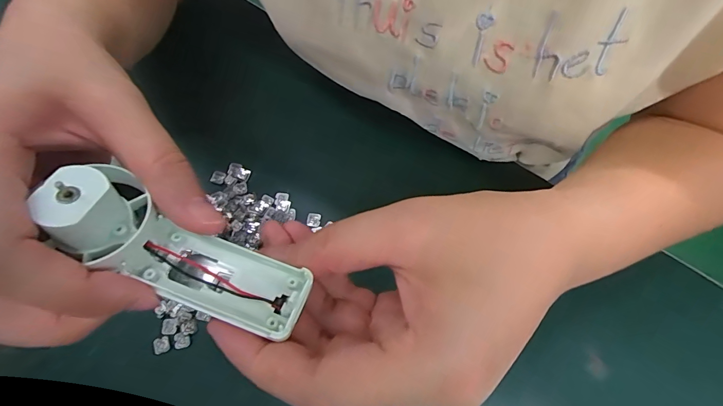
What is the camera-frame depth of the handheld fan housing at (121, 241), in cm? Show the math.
Edges: (42, 184), (295, 325)
True size parallel to the image plane ≈ 9.7 cm
Size in pixels = √((295 − 42)² + (325 − 184)²) = 290 px
Focal length ≈ 390 px
Distance from the camera = focal length × true size ÷ size in pixels = 390 × 9.7 ÷ 290 = 13.0 cm
